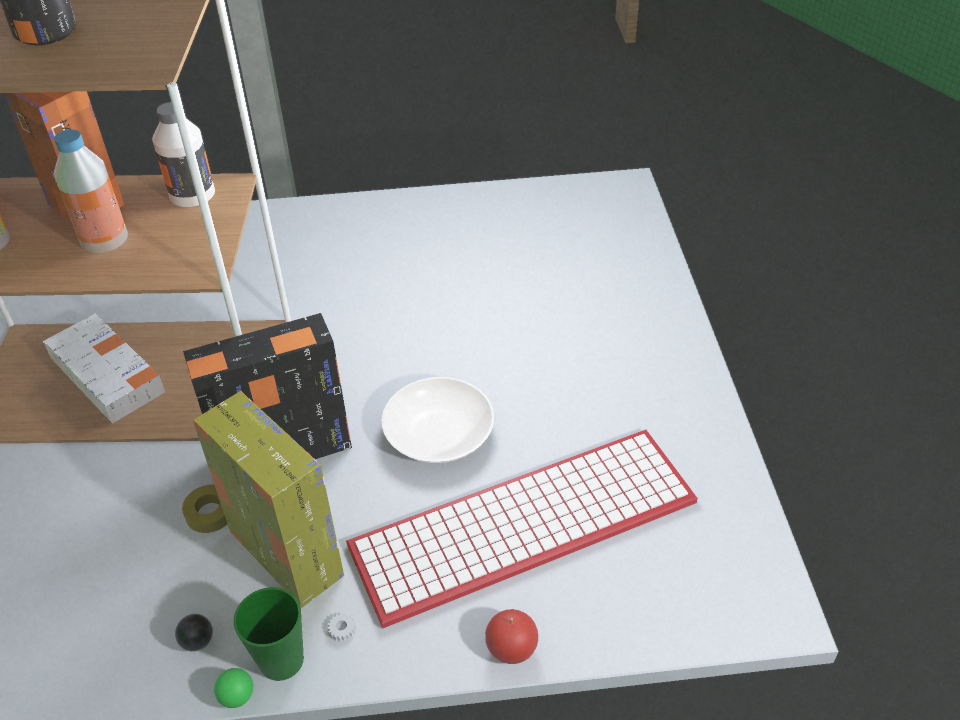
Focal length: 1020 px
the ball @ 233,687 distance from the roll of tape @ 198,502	1.0 feet
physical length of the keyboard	1.4 feet
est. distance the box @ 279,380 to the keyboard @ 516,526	1.1 feet
